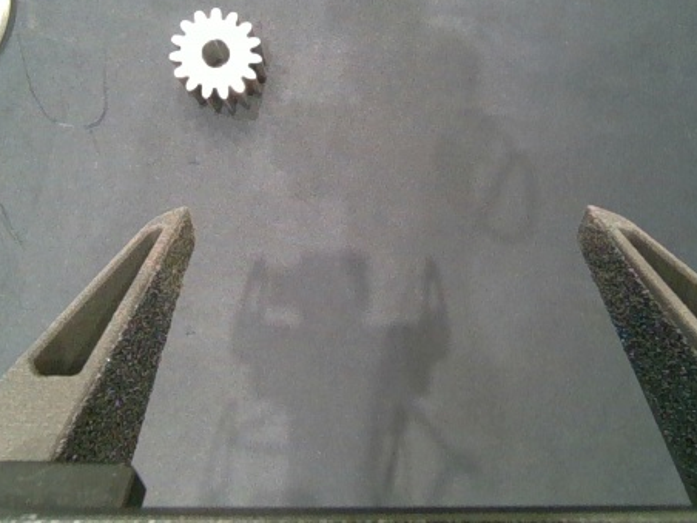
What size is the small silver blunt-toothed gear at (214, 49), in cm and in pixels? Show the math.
Actual size ~ 4.8 cm
Edge pixels: (209, 15), (223, 103)
Apparent size = sqrt((223 - 209)**2 + (103 - 15)**2) = 89 px
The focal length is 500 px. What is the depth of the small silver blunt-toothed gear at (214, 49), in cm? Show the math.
Depth = focal length * actual size / apparent size = 500 * 4.8 / 89 = 27.0 cm
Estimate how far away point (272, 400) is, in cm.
30.6
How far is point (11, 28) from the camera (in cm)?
29.8
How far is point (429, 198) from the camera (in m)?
0.31
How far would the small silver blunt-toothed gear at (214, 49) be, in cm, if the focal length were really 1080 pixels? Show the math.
Depth = focal length * actual size / apparent size = 1080 * 4.8 / 89 = 58.2 cm
